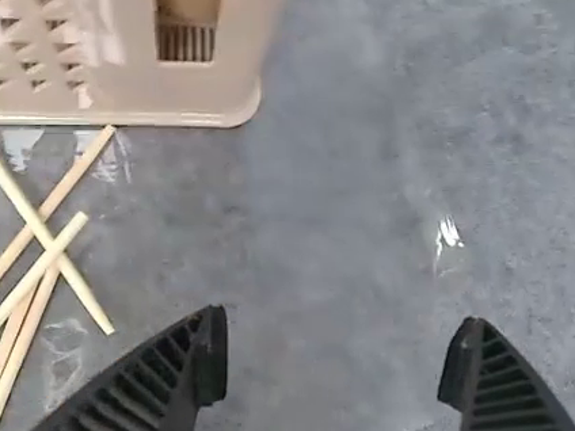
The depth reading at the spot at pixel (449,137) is 333 mm.
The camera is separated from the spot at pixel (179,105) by 288 mm.
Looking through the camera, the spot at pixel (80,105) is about 286 mm away.
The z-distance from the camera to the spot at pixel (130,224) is 287 mm.
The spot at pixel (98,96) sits 277 mm from the camera.
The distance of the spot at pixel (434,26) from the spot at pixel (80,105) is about 202 mm.
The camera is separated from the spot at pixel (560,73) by 365 mm.
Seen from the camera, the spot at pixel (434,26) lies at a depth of 355 mm.
